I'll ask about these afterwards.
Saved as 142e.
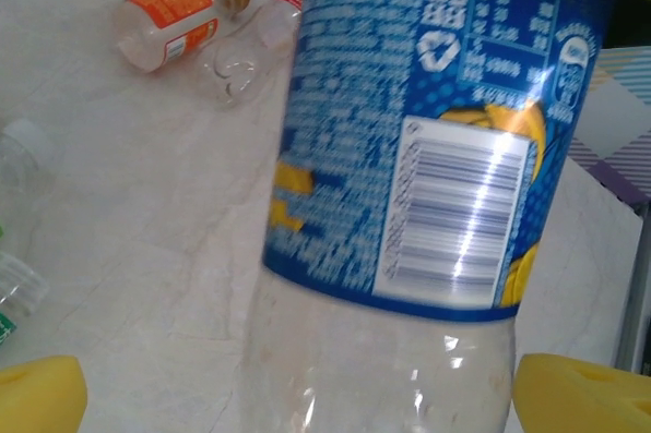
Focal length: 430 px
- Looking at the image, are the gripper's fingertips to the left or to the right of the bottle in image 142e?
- right
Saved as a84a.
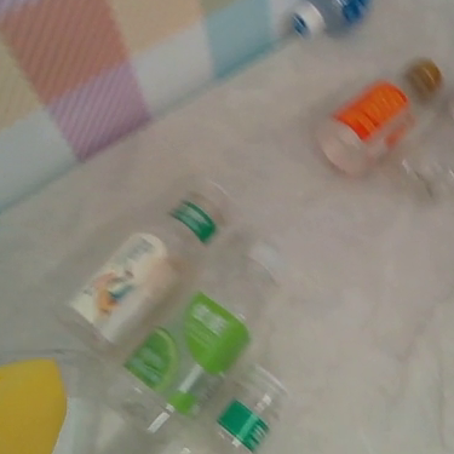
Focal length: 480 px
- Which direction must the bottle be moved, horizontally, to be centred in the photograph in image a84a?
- left
